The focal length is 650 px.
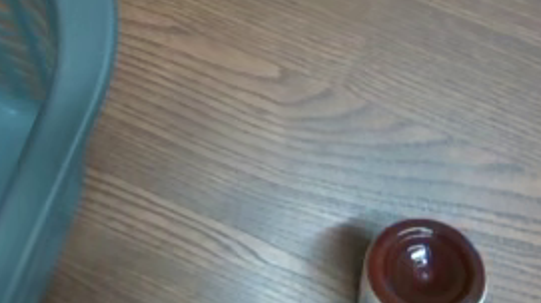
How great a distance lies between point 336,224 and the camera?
18.55 inches

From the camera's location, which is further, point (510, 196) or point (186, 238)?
point (510, 196)

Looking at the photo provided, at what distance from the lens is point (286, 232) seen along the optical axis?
46.5cm

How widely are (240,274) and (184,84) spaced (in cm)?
14.2

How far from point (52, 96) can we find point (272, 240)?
0.977 feet

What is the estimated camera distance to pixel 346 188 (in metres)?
0.476

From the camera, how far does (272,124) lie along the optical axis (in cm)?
47.7

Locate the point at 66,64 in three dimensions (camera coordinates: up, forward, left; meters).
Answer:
(0.026, 0.185, 0.060)

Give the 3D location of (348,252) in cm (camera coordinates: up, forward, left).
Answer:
(-7.1, 46.9, -5.3)

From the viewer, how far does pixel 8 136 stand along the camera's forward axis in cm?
42.6

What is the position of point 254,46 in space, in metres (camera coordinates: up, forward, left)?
(0.078, 0.485, 0.013)

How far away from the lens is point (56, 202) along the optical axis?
0.603ft

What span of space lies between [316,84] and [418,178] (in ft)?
0.324

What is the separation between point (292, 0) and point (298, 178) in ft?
0.441

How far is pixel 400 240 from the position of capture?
0.390 meters

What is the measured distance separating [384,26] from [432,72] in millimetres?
49

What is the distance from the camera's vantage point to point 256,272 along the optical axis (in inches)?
18.03

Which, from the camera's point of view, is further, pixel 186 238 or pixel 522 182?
pixel 522 182

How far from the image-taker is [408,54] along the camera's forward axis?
499 mm

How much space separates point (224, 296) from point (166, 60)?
0.175 metres
